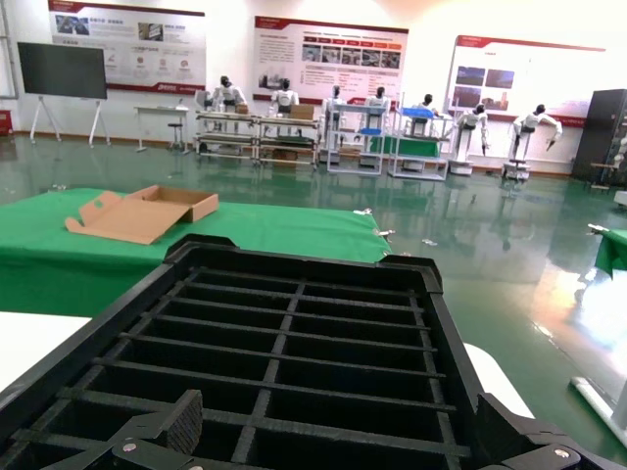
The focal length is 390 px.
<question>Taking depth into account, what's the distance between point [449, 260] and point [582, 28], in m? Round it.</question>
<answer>6.68</answer>
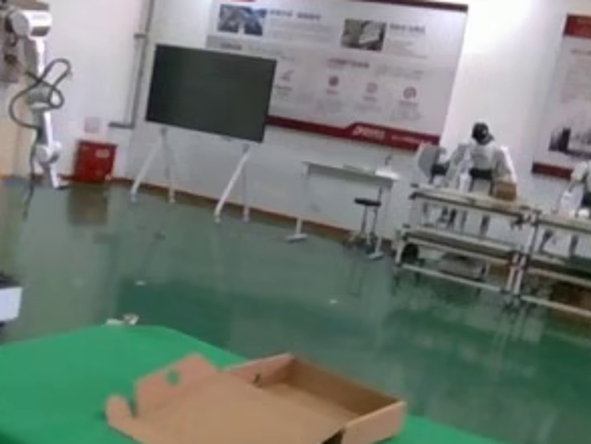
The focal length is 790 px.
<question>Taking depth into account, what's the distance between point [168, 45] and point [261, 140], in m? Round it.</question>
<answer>1.73</answer>
